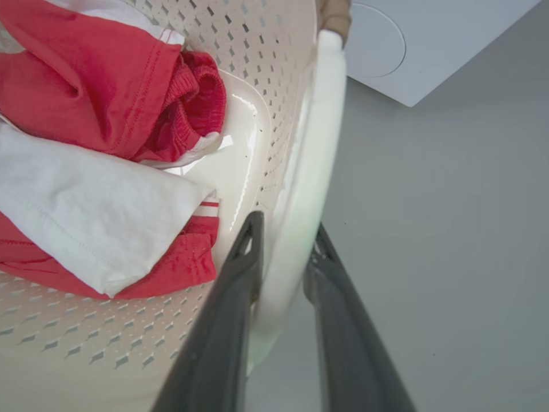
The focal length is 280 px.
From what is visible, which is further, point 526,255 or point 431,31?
point 526,255

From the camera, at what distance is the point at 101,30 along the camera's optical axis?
201 mm

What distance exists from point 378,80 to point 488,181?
0.222 m

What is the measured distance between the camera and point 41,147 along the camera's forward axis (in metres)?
0.184

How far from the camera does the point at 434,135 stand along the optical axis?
417 mm

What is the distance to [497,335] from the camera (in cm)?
37.8

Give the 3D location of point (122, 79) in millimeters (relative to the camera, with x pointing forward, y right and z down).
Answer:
(201, -109, -91)

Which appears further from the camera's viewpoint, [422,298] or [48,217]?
[422,298]

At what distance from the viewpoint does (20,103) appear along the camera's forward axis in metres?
0.183

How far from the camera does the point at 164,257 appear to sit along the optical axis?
219 mm

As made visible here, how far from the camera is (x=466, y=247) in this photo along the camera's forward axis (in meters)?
0.394

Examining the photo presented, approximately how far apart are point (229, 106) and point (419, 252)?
31.5 cm

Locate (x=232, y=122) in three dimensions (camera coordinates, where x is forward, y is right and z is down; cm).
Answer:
(25.8, -3.9, -7.6)

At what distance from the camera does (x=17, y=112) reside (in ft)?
0.601

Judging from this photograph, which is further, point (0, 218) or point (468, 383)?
point (468, 383)

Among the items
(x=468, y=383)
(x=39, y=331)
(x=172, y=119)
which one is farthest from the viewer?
(x=468, y=383)

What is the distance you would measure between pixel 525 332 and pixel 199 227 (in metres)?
0.467

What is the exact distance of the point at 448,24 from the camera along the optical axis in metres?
0.276

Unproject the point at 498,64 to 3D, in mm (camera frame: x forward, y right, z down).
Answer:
(444, 366, -231)

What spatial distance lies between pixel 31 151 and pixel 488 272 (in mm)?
522

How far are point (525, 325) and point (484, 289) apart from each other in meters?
0.079

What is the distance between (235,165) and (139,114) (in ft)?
0.287

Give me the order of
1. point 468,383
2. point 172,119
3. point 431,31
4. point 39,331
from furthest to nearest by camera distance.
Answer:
point 468,383, point 431,31, point 172,119, point 39,331
